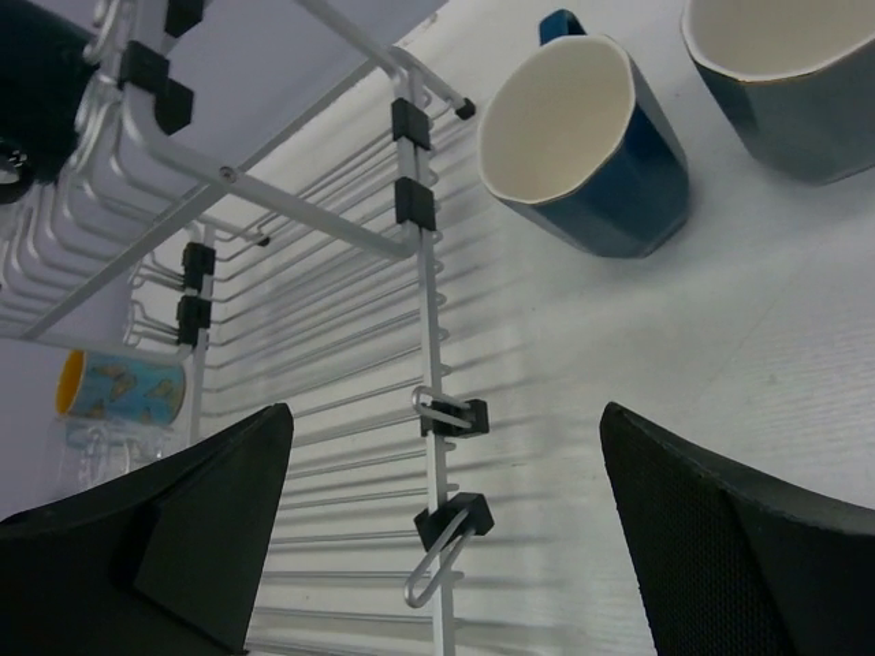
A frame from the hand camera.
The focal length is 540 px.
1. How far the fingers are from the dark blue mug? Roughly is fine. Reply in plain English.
I'd put it at 15 cm.
